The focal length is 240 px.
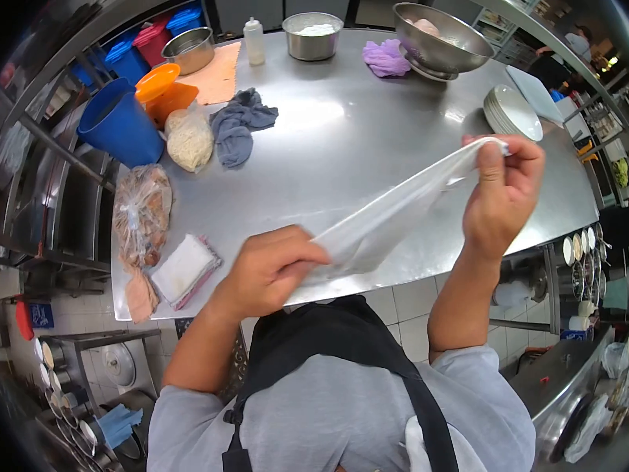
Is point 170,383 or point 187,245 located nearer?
point 170,383

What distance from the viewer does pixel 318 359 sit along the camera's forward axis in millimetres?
293

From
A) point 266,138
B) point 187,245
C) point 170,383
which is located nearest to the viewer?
point 170,383

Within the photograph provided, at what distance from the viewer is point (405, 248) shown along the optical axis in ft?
1.826

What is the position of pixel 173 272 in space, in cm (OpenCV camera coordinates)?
(-31.2, 7.8, 46.6)

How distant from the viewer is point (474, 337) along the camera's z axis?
261 millimetres

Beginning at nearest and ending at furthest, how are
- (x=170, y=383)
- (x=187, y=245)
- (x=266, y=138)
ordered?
(x=170, y=383), (x=187, y=245), (x=266, y=138)

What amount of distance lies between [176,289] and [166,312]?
0.085 meters

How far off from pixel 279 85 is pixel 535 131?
35.63 inches

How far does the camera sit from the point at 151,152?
20.79 inches

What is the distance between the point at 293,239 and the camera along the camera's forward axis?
0.227 metres

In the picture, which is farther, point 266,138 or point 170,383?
point 266,138

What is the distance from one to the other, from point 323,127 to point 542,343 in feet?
8.479

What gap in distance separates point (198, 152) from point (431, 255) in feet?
2.101

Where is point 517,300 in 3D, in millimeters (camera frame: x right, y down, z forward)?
(1092, 347, 935)

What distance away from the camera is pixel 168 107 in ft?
1.755

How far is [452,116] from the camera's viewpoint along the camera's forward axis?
0.650 m

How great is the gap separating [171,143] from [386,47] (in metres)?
0.804

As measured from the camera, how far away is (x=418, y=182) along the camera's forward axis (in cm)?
18.3

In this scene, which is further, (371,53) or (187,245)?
(371,53)

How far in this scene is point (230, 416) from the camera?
0.629ft

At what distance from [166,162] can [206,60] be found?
0.425 metres

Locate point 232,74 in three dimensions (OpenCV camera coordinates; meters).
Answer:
(-0.288, -0.543, 0.648)
